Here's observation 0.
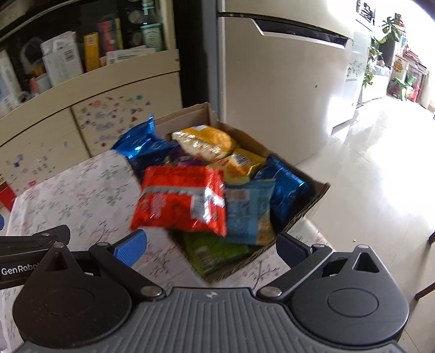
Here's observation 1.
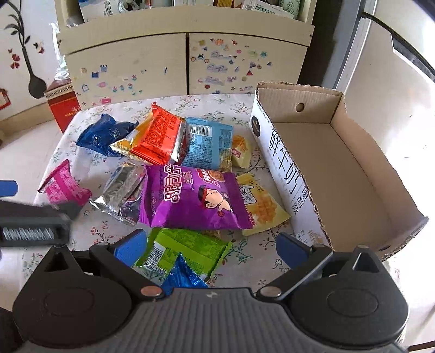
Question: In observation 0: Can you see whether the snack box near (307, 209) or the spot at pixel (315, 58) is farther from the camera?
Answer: The spot at pixel (315, 58)

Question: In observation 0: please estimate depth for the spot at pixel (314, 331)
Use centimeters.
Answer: 3.7 centimetres

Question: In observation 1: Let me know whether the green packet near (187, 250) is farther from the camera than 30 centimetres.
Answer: No

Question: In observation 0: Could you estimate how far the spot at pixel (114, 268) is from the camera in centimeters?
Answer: 6.7 centimetres

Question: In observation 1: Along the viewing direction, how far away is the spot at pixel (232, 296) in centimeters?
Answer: 5.5 centimetres

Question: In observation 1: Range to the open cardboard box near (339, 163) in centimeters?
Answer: 30.0 centimetres

